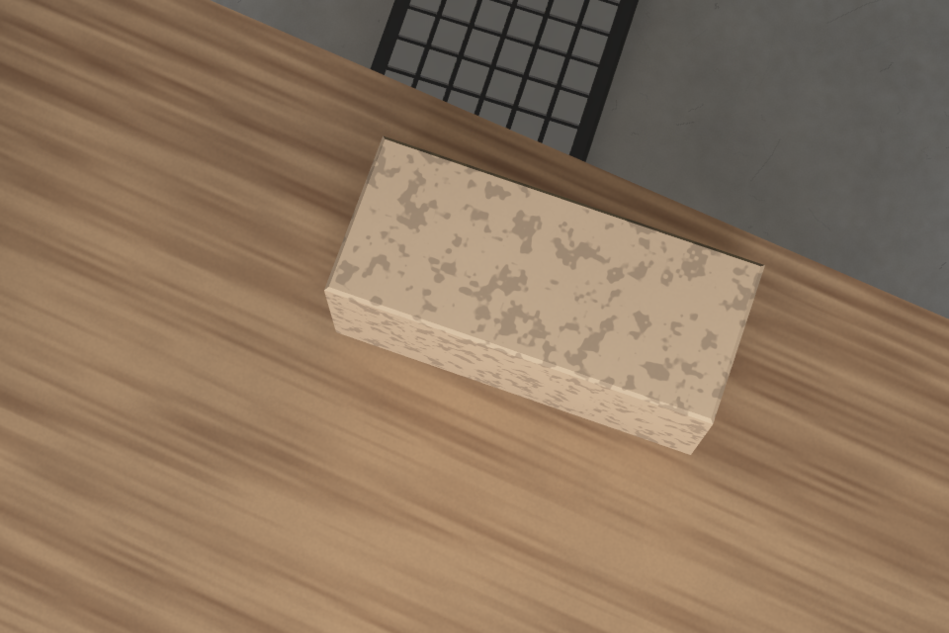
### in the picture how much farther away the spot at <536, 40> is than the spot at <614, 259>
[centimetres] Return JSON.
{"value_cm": 68.2}

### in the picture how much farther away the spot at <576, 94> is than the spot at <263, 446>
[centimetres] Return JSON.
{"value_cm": 64.2}

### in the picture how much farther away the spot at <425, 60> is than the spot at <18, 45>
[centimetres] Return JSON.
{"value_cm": 62.2}

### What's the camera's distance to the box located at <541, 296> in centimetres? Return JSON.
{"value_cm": 40.0}

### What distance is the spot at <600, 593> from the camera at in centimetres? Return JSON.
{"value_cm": 42.7}

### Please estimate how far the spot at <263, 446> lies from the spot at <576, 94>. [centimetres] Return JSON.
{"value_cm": 66.8}

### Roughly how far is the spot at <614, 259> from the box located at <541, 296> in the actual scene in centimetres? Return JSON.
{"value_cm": 1.7}

